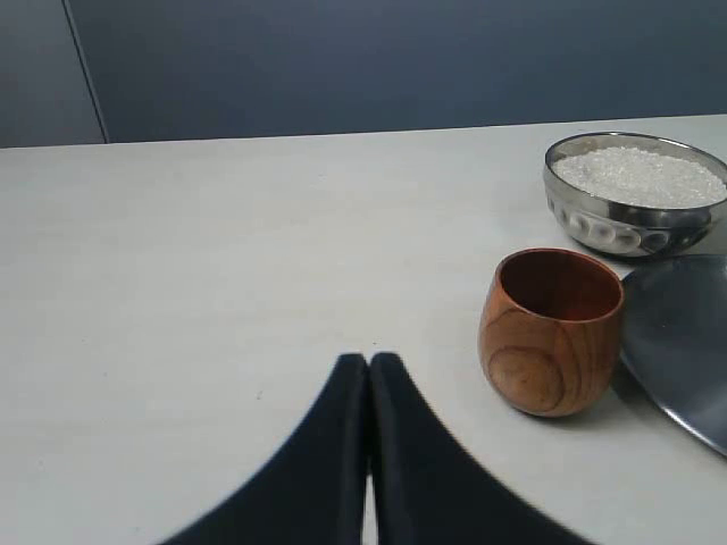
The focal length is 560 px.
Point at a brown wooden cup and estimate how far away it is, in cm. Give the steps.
Location: (528, 354)
Edge pixels: (541, 414), (558, 249)
Size in the image = √((558 − 541)² + (414 − 249)²) = 166 px
Real size ≈ 9.3 cm
Depth = focal length × real size / size in the image = 560 × 9.3 / 166 = 31.4 cm
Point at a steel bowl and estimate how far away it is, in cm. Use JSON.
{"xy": [615, 227], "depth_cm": 40.6}
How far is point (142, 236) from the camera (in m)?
0.49
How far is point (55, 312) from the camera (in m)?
0.41
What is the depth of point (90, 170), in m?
0.60
